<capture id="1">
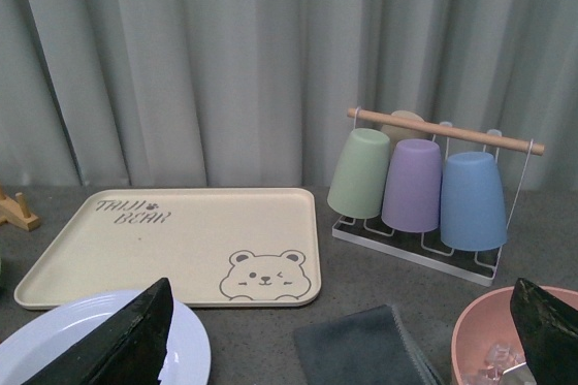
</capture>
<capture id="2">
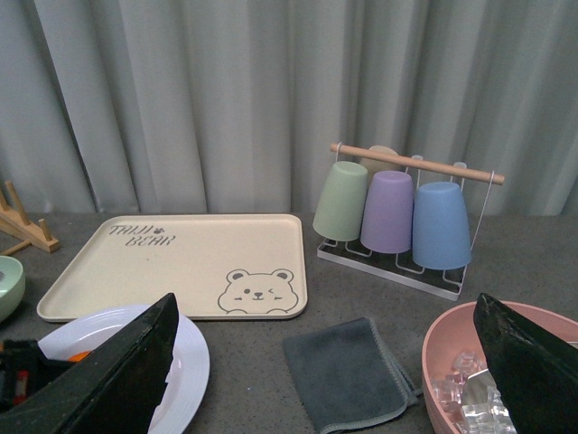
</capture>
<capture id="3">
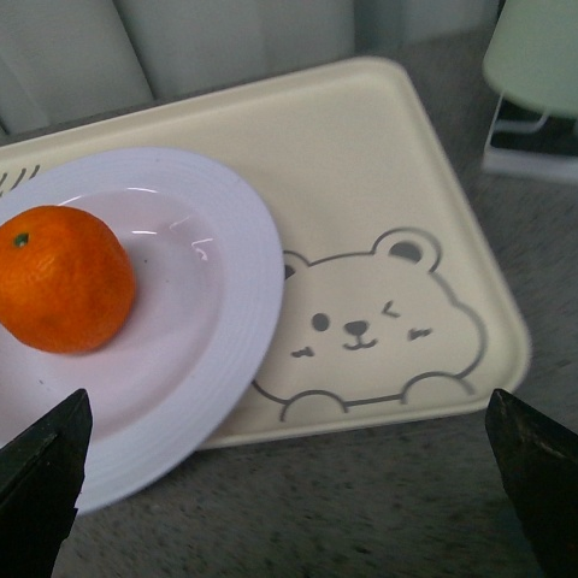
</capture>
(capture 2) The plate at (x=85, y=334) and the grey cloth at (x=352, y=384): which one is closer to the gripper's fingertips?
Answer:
The grey cloth.
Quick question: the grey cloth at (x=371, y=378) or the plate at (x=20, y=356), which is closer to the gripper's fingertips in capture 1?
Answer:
The grey cloth.
